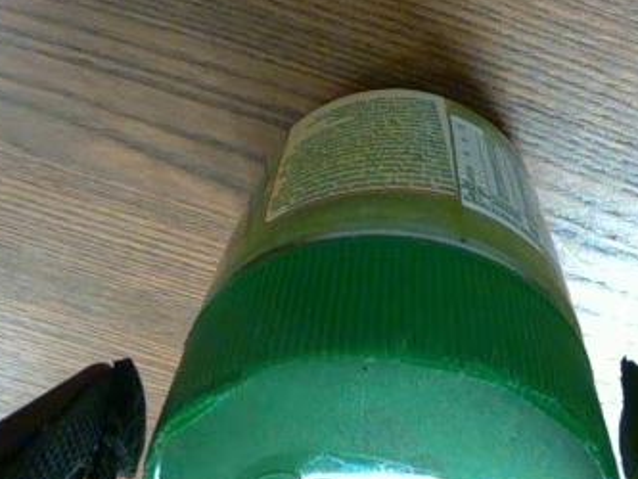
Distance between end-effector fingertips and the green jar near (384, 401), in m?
Roughly 0.022m
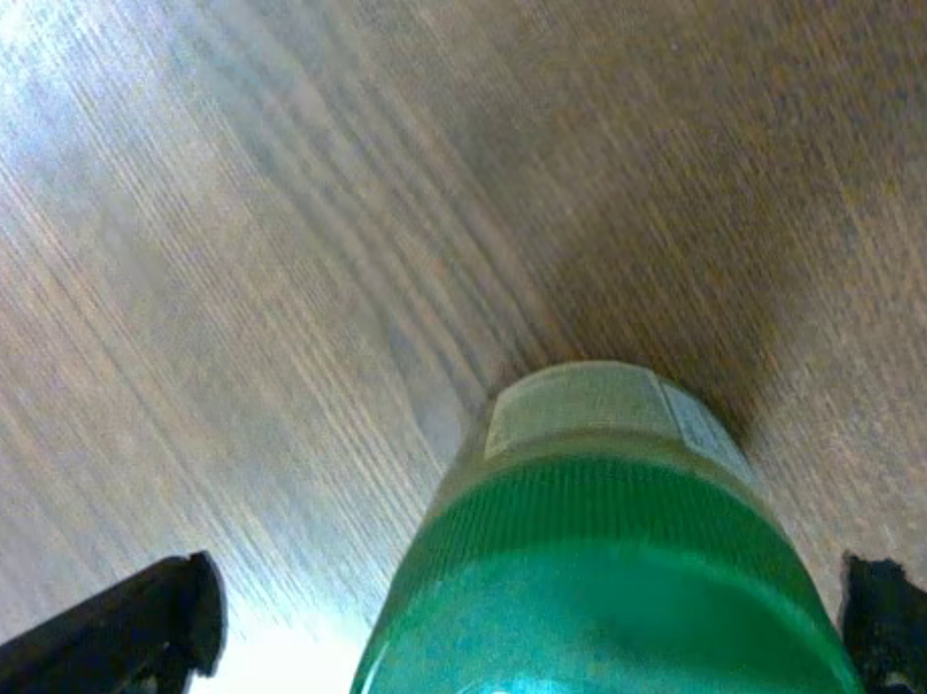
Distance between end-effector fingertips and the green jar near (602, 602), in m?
Roughly 0.022m
